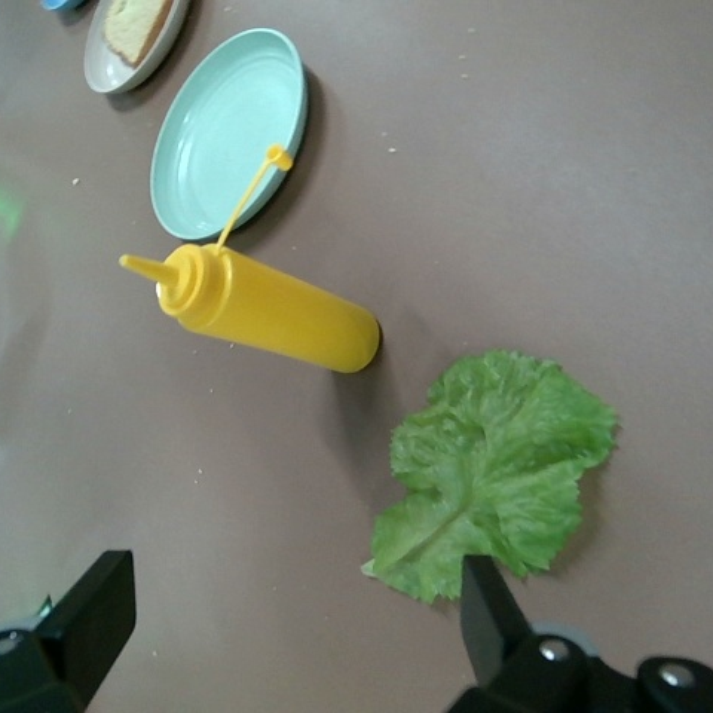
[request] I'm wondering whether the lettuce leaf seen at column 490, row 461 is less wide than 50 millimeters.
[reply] nope
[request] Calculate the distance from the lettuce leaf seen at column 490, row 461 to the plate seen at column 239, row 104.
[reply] about 409 millimeters
